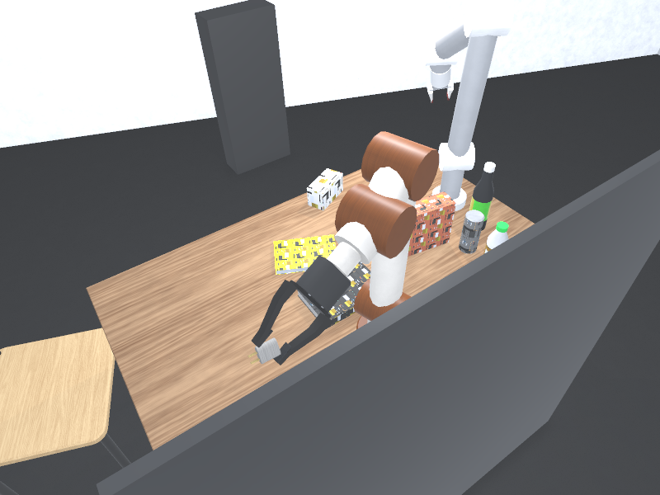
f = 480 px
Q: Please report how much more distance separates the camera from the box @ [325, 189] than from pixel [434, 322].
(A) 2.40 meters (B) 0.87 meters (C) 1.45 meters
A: B
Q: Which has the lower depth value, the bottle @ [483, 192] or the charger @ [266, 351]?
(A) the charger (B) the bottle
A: A
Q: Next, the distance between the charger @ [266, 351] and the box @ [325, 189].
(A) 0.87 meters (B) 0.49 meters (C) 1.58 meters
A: A
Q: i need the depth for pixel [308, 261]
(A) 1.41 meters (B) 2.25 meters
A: A
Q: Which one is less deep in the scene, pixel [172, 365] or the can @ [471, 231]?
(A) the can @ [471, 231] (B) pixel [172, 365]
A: B
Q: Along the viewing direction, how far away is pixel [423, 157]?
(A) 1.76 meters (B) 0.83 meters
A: B
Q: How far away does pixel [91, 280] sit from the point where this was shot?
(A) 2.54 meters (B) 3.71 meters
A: A
